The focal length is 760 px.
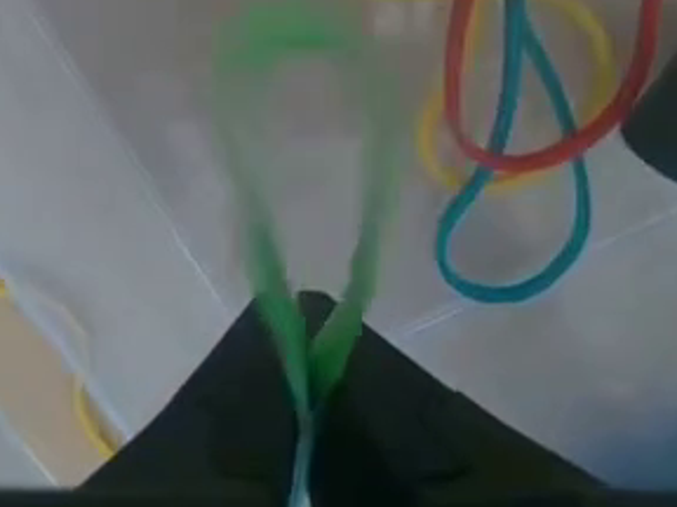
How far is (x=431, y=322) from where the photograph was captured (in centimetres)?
16.6

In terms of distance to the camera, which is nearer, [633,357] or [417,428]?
[417,428]

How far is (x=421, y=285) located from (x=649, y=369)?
5.4 cm

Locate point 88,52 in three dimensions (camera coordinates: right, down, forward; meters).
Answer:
(-0.045, -0.036, 0.132)

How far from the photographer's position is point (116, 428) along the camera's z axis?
17.3cm

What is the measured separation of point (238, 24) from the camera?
132 millimetres

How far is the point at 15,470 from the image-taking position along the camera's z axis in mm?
176

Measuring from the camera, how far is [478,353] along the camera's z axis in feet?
0.558

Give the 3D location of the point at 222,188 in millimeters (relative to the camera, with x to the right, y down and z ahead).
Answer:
(-23, -12, 147)

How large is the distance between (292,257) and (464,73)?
0.157 feet

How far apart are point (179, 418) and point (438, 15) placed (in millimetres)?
95

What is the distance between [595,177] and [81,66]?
99mm

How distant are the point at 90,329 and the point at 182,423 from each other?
10.3 cm

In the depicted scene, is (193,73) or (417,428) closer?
(417,428)

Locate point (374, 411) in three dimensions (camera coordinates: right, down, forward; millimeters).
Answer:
(3, 14, 70)

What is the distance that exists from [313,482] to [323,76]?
7.7 centimetres

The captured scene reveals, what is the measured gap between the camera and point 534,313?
0.168 m

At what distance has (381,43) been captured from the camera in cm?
13.7

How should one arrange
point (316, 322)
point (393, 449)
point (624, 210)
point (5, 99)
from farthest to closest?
point (624, 210), point (5, 99), point (316, 322), point (393, 449)

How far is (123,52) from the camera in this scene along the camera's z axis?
0.132 m

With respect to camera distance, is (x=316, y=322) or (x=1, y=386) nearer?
(x=316, y=322)

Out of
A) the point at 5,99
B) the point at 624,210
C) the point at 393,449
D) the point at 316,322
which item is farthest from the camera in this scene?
the point at 624,210

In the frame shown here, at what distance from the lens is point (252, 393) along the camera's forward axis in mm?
70
